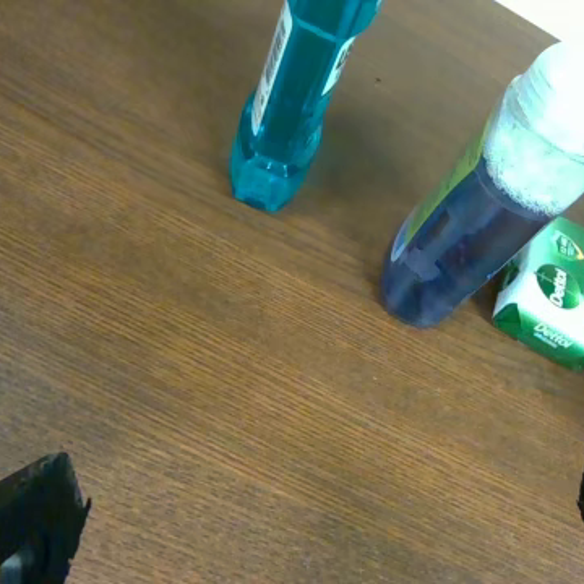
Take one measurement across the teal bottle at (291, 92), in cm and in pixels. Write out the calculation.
Physical size ≈ 3.0 cm
Edge pixels: (259, 78), (326, 108)
Size in the image = √((326 − 259)² + (108 − 78)²) = 73 px
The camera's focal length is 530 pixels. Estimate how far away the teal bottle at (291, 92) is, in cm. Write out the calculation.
Distance = focal length × physical size / size in the image = 530 × 3.0 / 73 = 21.8 cm
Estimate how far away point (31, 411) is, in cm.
17.9
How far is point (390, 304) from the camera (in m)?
0.258
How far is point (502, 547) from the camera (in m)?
0.217
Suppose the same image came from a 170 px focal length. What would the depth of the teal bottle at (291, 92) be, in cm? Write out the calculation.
Distance = focal length × physical size / size in the image = 170 × 3.0 / 73 = 7.0 cm
